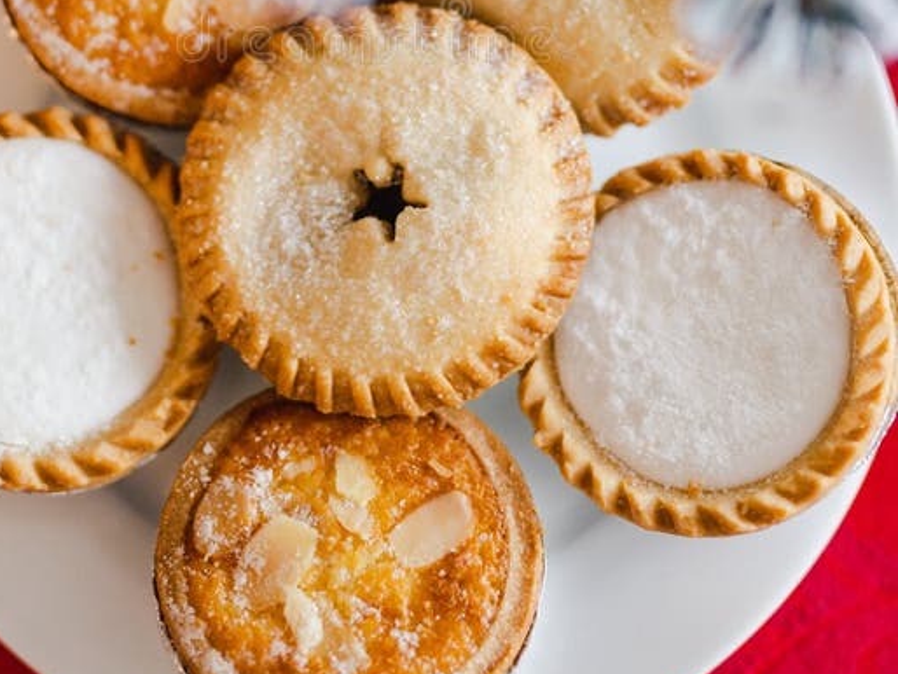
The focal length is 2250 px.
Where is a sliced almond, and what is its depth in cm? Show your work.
Location: (276, 559)
Endpoints: (254, 606), (299, 519)
Apparent size = √((299 - 254)² + (606 - 519)²) = 98 px
Actual size ≈ 1.7 cm
Depth = focal length · actual size / apparent size = 2250 · 1.7 / 98 = 39.0 cm
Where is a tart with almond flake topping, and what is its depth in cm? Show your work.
Location: (348, 575)
Endpoints: (156, 575), (540, 575)
Apparent size = 540 - 156 = 384 px
Actual size ≈ 6.5 cm
Depth = focal length · actual size / apparent size = 2250 · 6.5 / 384 = 38.1 cm
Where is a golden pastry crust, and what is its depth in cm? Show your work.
Location: (360, 262)
Endpoints: (203, 304), (570, 109)
Apparent size = √((570 - 203)² + (304 - 109)²) = 416 px
Actual size ≈ 6.9 cm
Depth = focal length · actual size / apparent size = 2250 · 6.9 / 416 = 37.3 cm
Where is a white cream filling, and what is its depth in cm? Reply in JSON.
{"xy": [27, 294], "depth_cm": 39.0}
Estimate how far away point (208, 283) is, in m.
0.381
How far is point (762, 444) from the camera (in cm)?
38.4
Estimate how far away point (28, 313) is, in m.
0.389
